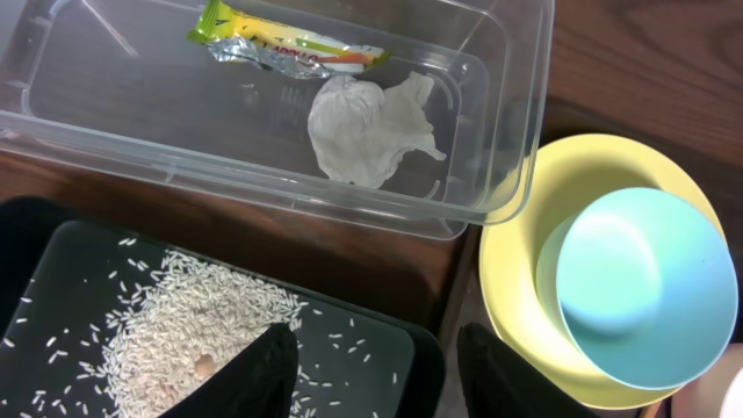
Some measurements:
Question: Compared with the jaws, is the bowl at pixel <639, 283> on the left or the right?
Answer: Right, judging by the image.

Question: Measured only along the gripper's pointing direction, how far away from the fingertips is the bowl at pixel <639, 283>?
Answer: 5.9 inches more.

